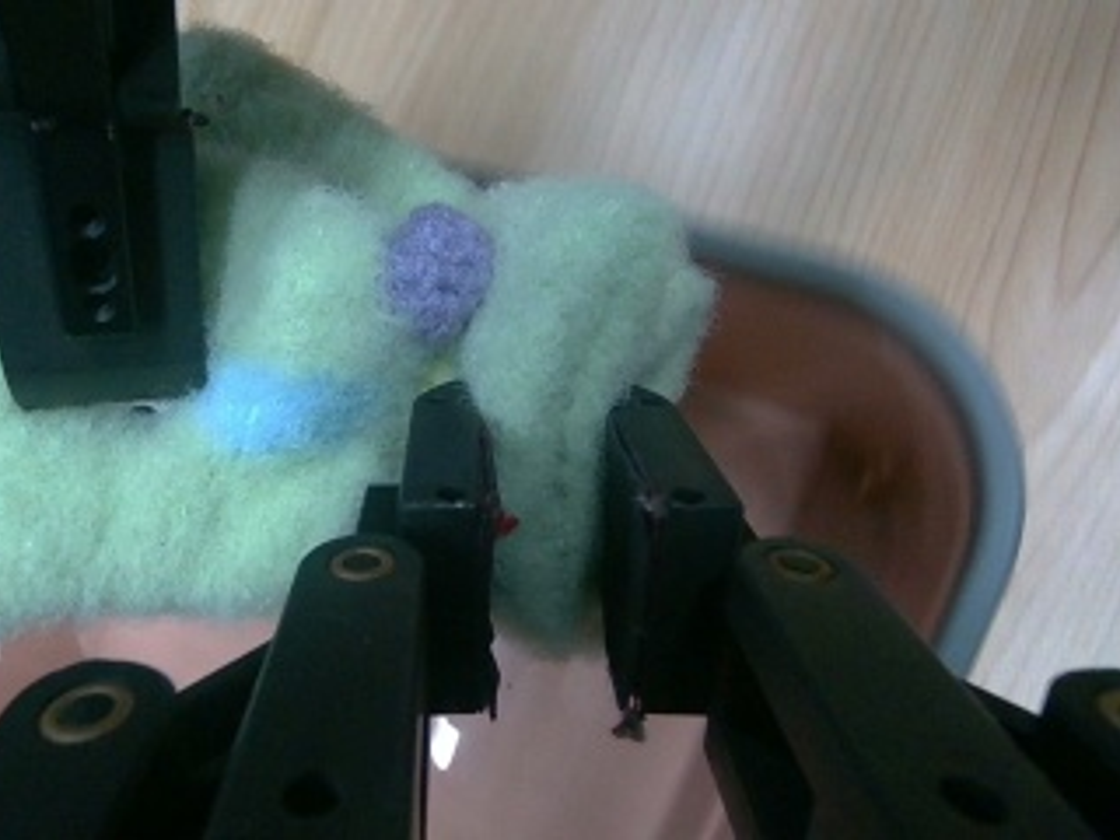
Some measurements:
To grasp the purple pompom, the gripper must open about 0.015 metres.
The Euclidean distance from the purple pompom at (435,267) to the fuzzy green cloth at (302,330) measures 0.019 metres.
